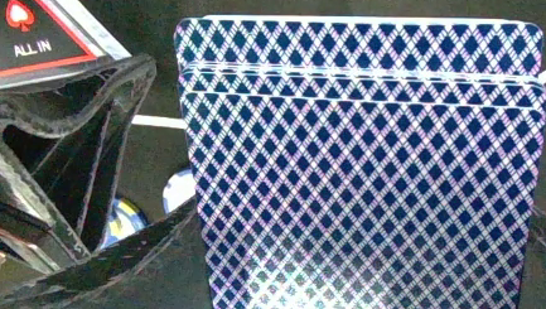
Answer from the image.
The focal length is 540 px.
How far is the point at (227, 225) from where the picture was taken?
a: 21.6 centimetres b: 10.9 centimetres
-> b: 10.9 centimetres
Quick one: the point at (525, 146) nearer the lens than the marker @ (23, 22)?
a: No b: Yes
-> b: Yes
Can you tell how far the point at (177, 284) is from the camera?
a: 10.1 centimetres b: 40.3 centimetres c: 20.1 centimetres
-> a: 10.1 centimetres
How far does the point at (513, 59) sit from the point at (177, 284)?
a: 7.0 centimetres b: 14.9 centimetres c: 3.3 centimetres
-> a: 7.0 centimetres
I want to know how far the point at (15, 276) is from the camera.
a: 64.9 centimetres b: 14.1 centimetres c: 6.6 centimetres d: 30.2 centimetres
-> d: 30.2 centimetres
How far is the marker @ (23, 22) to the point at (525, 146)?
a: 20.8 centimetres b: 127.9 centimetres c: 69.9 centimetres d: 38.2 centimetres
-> a: 20.8 centimetres
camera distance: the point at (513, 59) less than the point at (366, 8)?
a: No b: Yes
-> b: Yes
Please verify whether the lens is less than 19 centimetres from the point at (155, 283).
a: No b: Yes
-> b: Yes
